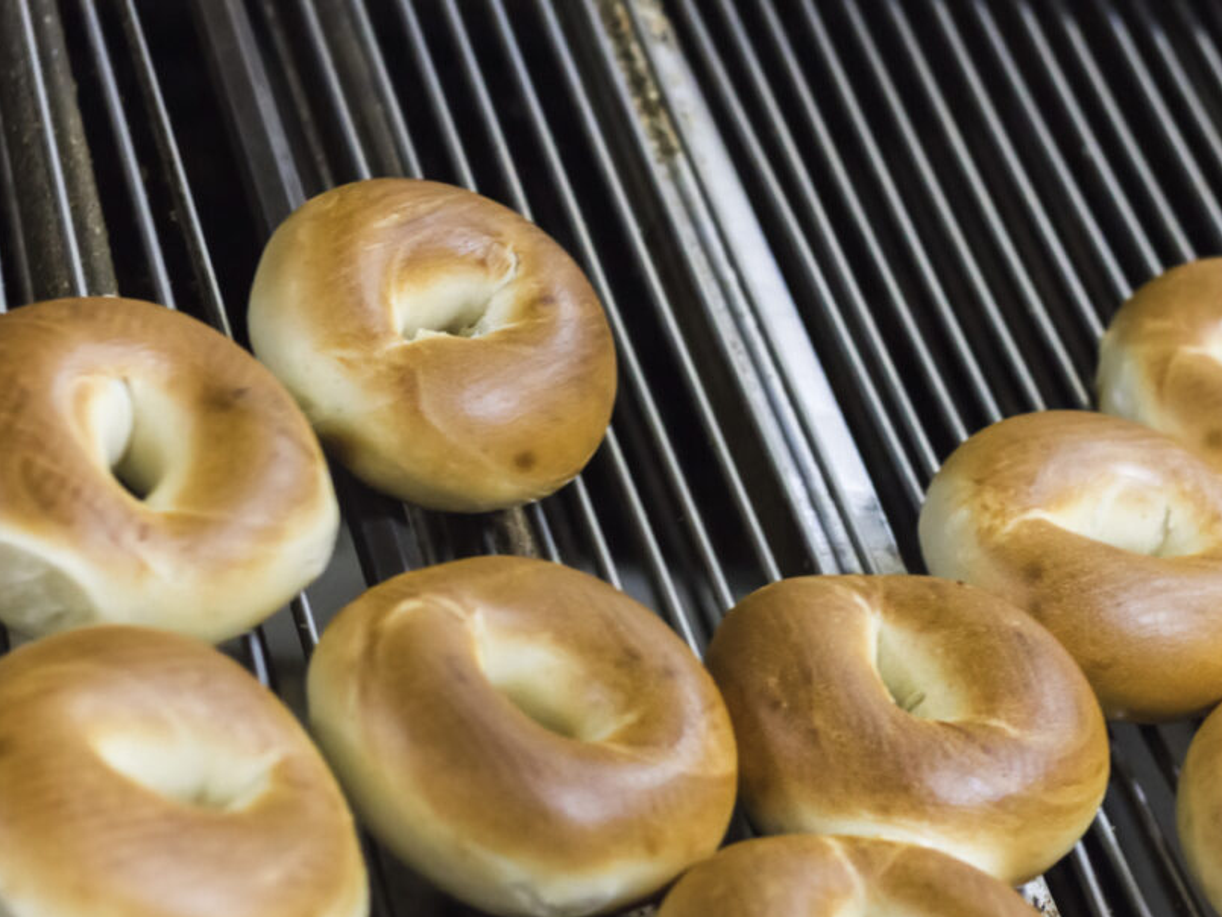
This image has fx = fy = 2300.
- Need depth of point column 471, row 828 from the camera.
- 53.1 centimeters
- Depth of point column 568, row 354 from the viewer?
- 64.8 centimeters
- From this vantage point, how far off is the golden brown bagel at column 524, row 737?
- 53.7 centimeters
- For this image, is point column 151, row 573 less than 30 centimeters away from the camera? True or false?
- false
